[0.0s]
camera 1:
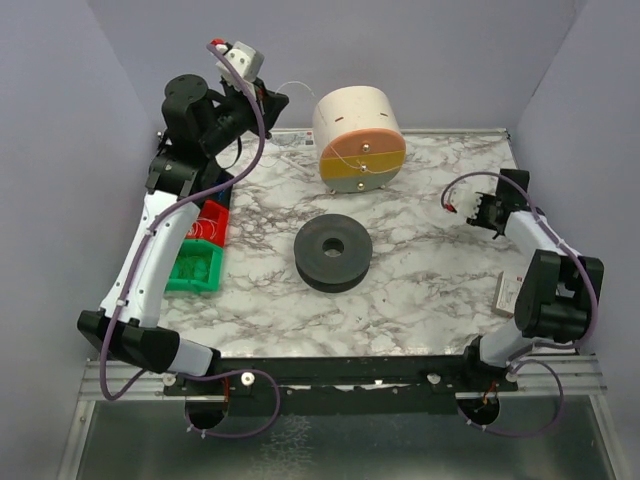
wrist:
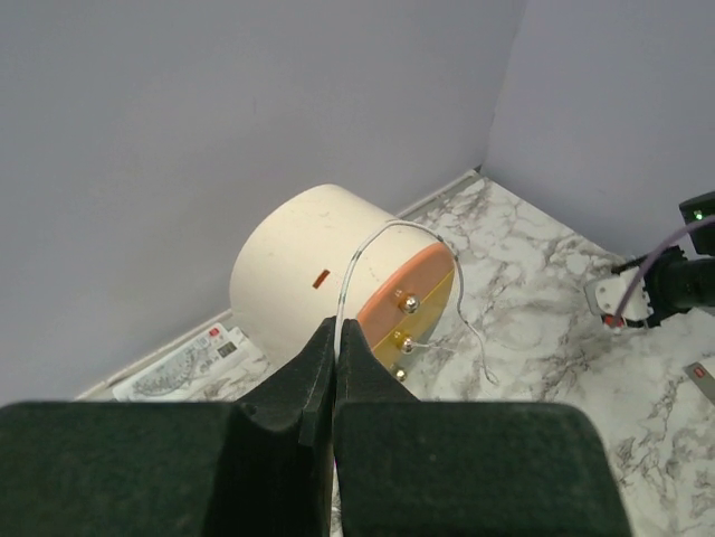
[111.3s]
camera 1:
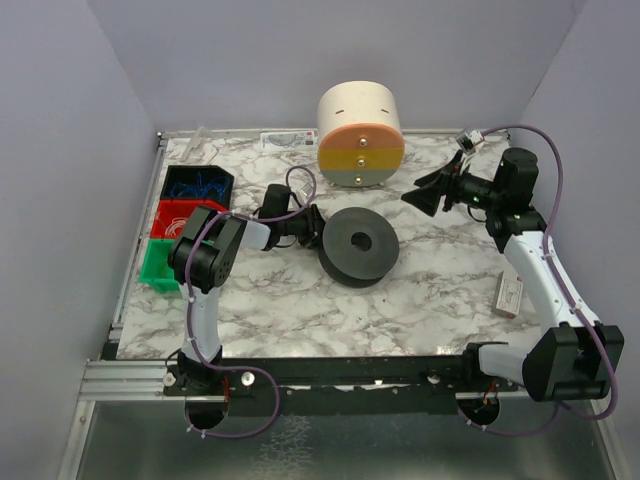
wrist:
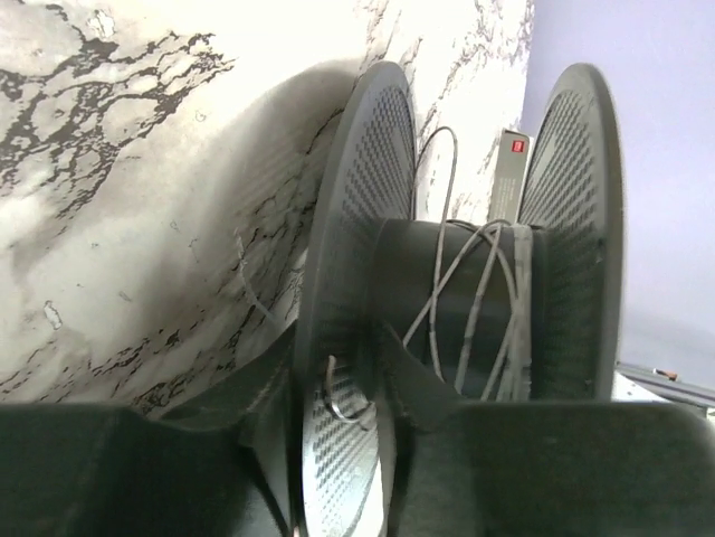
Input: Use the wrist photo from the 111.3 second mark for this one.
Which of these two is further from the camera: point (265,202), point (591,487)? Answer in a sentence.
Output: Checking point (265,202) against point (591,487), the farther from the camera turns out to be point (265,202).
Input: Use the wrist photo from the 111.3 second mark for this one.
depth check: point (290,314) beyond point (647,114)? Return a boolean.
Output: false
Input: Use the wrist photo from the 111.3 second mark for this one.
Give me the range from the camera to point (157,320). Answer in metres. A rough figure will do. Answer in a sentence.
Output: From the lens, point (157,320) is about 0.11 m away.
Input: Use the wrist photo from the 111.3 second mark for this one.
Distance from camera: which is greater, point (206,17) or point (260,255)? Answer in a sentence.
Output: Comparing point (206,17) with point (260,255), the object at greater depth is point (260,255).
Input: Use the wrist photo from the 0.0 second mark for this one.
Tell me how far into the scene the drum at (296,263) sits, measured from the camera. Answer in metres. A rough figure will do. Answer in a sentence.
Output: The drum at (296,263) appears at a camera distance of 0.46 m.
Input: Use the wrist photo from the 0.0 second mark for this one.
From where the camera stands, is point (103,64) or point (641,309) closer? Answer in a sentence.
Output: Point (103,64) and point (641,309) differ in depth, and the closer of them is point (103,64).
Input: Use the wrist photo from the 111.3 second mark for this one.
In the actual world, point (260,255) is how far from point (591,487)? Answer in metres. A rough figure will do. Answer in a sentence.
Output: The Euclidean distance from point (260,255) to point (591,487) measures 0.13 m.
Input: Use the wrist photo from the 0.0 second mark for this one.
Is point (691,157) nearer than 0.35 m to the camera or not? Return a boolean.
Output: false
